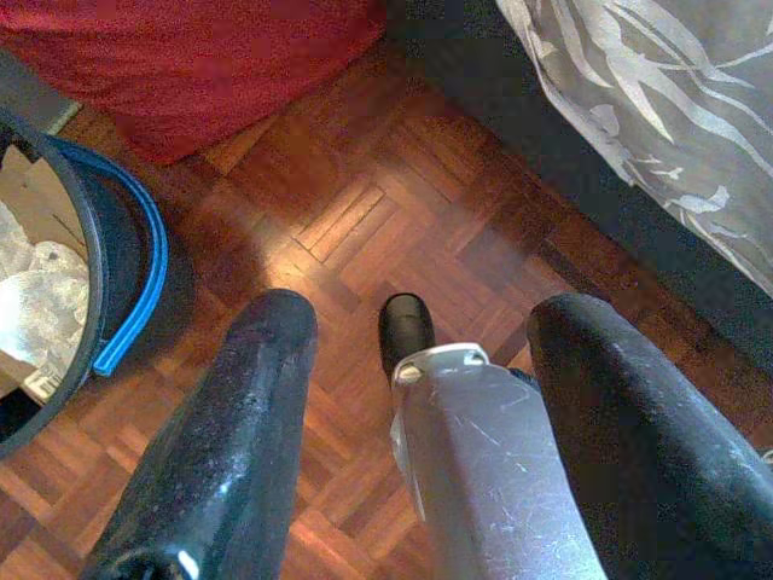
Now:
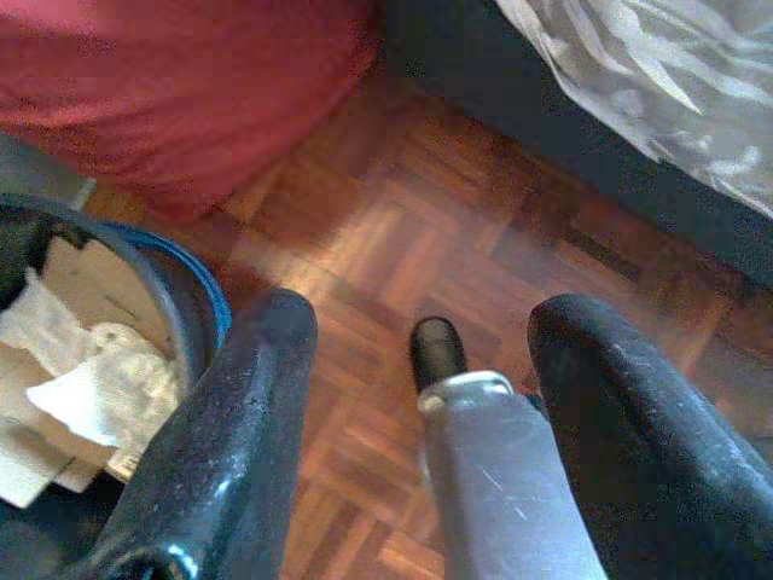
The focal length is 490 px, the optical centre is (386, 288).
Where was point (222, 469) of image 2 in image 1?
on the gripper
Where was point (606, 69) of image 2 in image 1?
[587, 79]
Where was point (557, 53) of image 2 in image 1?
[543, 55]
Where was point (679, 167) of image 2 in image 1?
[651, 196]
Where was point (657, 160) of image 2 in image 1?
[631, 185]
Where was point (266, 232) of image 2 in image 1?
[241, 188]
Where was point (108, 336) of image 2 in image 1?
[49, 255]
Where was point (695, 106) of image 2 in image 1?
[668, 134]
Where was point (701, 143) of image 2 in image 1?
[672, 174]
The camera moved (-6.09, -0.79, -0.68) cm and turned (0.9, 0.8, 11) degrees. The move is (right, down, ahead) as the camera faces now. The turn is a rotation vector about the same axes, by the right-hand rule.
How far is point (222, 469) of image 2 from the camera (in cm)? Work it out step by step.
In image 1: it moves with the camera, so can't triangulate
Depth ≈ 5.6 cm
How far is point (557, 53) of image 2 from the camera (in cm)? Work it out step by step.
In image 1: (543, 55)
Lens distortion: small
With the camera's turn undone = (543, 55) rotated by (-0.9, -0.8, -11) degrees = (488, 41)
Parallax in x = 488 − 557 = -69 px
Pixels from centre = 488 − 386 = 102 px
Depth = (focal length × move right − pixels from centre × move ahead) / parallax = (490 × (-6.09) − 102 × (-0.68)) / (-69) = (-2984.1 − (-69.36)) / (-69) = -2914.74 / (-69) = 42.2 cm
